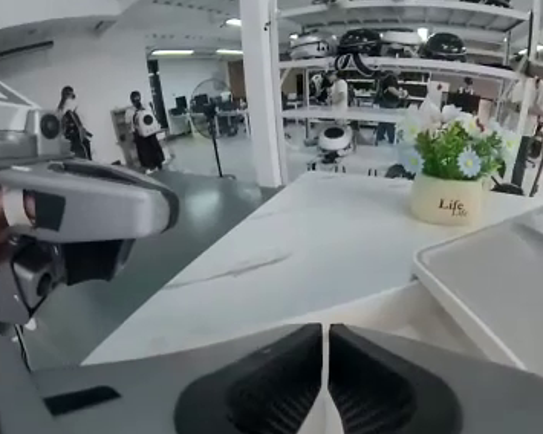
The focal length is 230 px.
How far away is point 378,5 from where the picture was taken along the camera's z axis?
1128 mm

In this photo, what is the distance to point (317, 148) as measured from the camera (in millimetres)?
2172

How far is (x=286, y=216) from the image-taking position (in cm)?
40.9

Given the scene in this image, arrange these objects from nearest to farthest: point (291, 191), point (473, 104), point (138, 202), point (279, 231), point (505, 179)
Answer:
point (138, 202), point (279, 231), point (291, 191), point (505, 179), point (473, 104)

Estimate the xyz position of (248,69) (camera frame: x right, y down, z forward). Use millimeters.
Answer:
(-251, -1283, 1855)

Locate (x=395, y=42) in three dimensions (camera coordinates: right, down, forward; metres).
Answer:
(0.787, -1.226, 1.191)

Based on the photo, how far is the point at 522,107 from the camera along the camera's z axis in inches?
33.04

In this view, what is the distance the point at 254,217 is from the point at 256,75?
73.82 inches

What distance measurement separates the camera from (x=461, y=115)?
24.3 centimetres

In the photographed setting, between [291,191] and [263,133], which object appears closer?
[291,191]

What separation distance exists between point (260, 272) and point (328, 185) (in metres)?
0.283

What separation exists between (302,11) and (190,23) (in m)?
4.010

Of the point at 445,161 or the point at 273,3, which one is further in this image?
the point at 273,3

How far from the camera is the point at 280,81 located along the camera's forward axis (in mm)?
1922

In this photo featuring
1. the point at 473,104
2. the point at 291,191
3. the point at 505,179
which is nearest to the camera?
the point at 291,191

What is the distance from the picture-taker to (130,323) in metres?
0.251

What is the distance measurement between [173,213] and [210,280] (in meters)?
0.168

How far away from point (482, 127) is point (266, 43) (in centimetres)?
201.1

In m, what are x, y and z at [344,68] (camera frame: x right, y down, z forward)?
(0.484, -1.087, 1.426)

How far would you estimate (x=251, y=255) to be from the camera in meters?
0.328

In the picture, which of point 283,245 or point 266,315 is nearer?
point 266,315

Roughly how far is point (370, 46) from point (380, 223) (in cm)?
168.1

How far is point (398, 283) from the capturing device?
231 mm
